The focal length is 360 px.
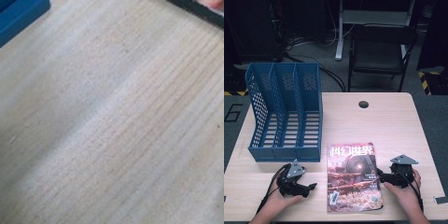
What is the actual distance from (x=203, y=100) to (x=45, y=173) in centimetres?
5.5

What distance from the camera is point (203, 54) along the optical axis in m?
0.128

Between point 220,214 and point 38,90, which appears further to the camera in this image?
point 38,90

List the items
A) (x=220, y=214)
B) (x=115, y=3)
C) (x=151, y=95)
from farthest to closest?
(x=115, y=3), (x=151, y=95), (x=220, y=214)

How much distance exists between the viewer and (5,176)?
0.103 meters

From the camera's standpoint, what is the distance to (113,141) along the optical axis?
109 millimetres

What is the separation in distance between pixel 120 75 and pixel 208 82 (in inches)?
1.15

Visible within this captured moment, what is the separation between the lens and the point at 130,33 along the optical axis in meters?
0.132

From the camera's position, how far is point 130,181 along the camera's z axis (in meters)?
0.103

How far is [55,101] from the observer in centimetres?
11.6

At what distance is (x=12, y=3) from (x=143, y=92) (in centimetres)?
5.8

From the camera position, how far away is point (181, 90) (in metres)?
0.119

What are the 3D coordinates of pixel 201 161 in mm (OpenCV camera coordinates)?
(26, 15, 106)

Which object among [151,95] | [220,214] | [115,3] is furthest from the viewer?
[115,3]

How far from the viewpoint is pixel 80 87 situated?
0.120 m

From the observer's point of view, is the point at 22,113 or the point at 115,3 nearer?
the point at 22,113

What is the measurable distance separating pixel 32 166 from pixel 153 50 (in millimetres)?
58

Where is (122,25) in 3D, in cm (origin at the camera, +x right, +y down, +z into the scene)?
(0.4, -3.2, 13.4)

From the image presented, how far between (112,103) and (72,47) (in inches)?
1.08

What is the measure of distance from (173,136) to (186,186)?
0.053 feet

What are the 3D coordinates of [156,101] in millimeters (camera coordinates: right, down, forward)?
(14, -3, 117)

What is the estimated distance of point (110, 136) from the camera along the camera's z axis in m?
0.110

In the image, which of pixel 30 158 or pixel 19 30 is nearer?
pixel 30 158
